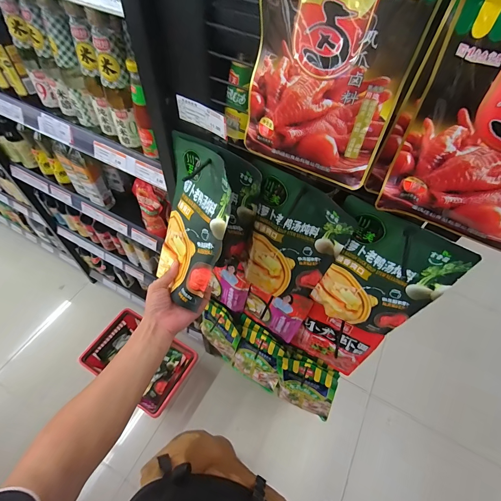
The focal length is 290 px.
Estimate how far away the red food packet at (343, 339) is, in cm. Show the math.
Opposite edges: (304, 320), (367, 357)
Real size ≈ 17.9 cm
Size in pixels = √((367 − 304)² + (357 − 320)²) = 73 px
Depth = focal length × real size ÷ size in pixels = 290 × 17.9 ÷ 73 = 71.1 cm
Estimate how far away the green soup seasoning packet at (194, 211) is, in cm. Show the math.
Opposite edges: (204, 145), (186, 309)
Real size ≈ 27.7 cm
Size in pixels = √((204 − 186)² + (309 − 145)²) = 165 px
Depth = focal length × real size ÷ size in pixels = 290 × 27.7 ÷ 165 = 48.7 cm
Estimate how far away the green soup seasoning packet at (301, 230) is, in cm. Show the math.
Opposite edges: (281, 170), (281, 298)
Real size ≈ 22.6 cm
Size in pixels = 298 − 170 = 128 px
Depth = focal length × real size ÷ size in pixels = 290 × 22.6 ÷ 128 = 51.2 cm
